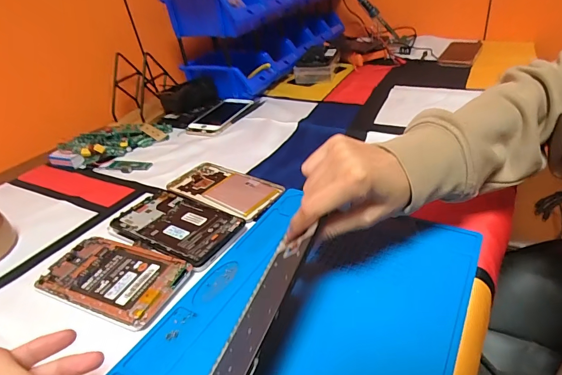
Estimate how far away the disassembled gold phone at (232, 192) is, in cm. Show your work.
Edge pixels: (166, 186), (285, 189)
Real size across the line of sight ≈ 15.4 cm
Size in the image = √((285 - 166)² + (189 - 186)²) = 119 px
Focal length ≈ 360 px
Distance from the camera = focal length × real size / size in the image = 360 × 15.4 / 119 = 46.6 cm
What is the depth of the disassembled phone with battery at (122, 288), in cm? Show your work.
Edge pixels: (34, 285), (191, 267)
Real size across the line of sight ≈ 15.1 cm
Size in the image = √((191 - 34)² + (285 - 267)²) = 158 px
Distance from the camera = focal length × real size / size in the image = 360 × 15.1 / 158 = 34.4 cm
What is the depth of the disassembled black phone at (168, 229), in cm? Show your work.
Edge pixels: (109, 225), (244, 223)
Real size across the line of sight ≈ 15.1 cm
Size in the image = √((244 - 109)² + (225 - 223)²) = 135 px
Distance from the camera = focal length × real size / size in the image = 360 × 15.1 / 135 = 40.3 cm
